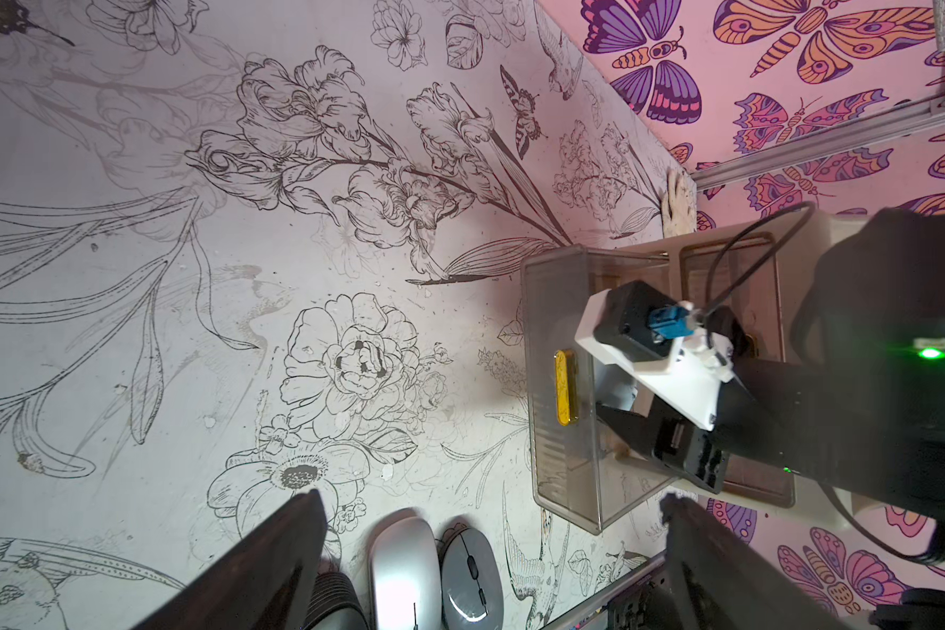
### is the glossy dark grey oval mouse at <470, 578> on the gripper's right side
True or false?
false

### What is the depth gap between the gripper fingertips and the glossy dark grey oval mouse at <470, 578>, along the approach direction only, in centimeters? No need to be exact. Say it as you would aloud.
twelve centimetres

